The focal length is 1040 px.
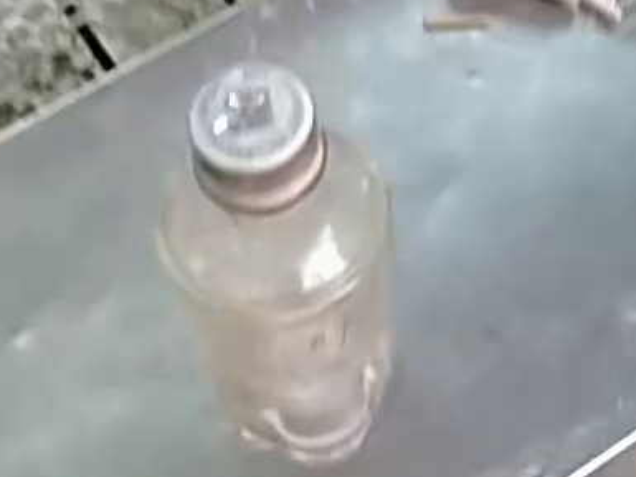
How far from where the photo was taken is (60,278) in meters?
0.409

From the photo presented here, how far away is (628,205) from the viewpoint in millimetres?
427

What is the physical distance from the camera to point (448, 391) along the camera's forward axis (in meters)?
0.391

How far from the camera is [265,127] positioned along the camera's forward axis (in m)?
0.237

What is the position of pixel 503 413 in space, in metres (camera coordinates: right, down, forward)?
(0.070, 0.066, 0.385)

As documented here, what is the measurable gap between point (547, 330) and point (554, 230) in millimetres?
44

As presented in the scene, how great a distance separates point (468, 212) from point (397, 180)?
3.2 cm

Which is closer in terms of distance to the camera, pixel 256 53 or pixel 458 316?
pixel 458 316

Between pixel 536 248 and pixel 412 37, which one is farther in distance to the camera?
pixel 412 37

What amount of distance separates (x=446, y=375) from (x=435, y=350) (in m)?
0.011

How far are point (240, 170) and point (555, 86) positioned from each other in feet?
0.810

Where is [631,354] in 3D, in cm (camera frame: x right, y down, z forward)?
(12.0, 4.4, 39.4)

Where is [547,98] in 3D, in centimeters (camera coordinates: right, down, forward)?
(9.7, -5.8, 44.5)

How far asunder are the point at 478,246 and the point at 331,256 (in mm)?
154

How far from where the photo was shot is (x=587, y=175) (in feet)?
1.412

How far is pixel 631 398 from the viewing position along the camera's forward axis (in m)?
0.385

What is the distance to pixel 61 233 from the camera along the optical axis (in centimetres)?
41.1

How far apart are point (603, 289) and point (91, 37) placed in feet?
0.854

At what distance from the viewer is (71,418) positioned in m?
0.398

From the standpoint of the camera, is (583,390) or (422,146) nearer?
(583,390)

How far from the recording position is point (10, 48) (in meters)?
0.494
